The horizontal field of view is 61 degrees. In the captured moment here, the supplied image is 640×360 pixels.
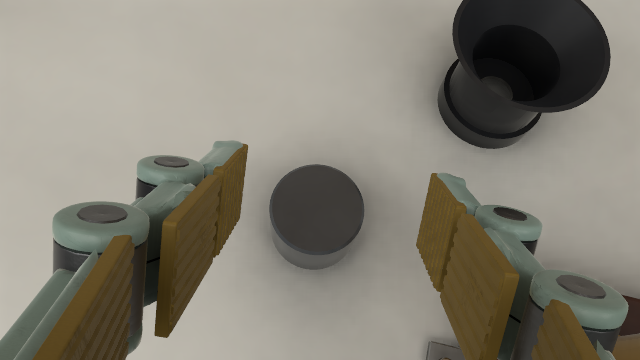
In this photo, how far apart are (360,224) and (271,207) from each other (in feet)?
0.153

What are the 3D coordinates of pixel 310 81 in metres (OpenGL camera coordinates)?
(-0.006, 0.064, -0.352)

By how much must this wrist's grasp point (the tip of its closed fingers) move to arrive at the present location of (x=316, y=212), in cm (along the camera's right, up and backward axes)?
(-0.7, -0.4, -8.0)

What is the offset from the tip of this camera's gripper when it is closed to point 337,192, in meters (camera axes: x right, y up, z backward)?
(0.004, 0.006, -0.084)

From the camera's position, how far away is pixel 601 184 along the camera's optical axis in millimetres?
340

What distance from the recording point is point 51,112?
1.091ft

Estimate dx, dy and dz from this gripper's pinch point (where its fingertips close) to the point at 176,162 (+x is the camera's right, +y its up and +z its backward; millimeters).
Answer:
(-51, 18, 27)

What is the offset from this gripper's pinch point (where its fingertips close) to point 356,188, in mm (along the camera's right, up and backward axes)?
(14, 8, -86)

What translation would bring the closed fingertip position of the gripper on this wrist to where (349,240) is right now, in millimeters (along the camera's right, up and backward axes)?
(10, -18, -76)

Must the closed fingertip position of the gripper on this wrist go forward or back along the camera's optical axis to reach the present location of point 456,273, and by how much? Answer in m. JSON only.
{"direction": "back", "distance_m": 0.032}

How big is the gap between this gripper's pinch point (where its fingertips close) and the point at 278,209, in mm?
83

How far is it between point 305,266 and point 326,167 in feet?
0.188

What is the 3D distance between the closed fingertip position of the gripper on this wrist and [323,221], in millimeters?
79

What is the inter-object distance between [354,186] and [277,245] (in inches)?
2.14

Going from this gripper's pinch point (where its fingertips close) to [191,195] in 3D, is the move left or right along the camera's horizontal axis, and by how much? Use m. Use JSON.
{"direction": "left", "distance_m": 0.041}

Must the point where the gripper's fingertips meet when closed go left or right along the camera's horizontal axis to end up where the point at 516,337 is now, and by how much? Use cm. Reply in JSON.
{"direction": "right", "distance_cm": 4.4}

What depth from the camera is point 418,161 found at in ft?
1.106

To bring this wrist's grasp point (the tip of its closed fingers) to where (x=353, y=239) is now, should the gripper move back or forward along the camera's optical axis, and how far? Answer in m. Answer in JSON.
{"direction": "forward", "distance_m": 0.078}

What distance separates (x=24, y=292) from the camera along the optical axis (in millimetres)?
294

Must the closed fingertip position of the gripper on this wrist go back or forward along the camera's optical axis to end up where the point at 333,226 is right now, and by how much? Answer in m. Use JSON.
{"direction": "forward", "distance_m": 0.077}
